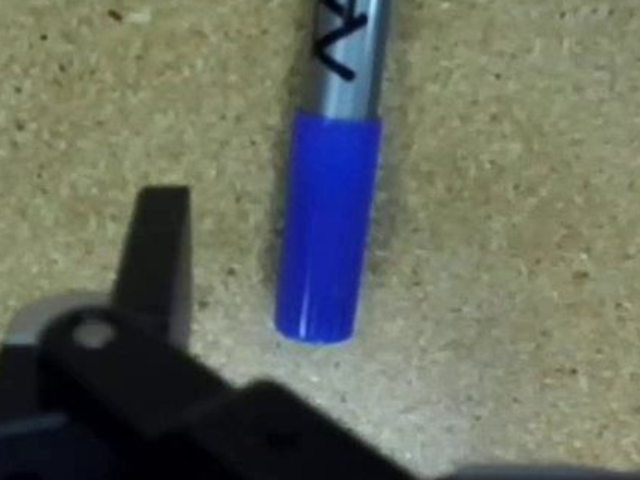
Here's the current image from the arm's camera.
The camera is 22.7 centimetres above the table.
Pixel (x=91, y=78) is 0.0 centimetres above the table.
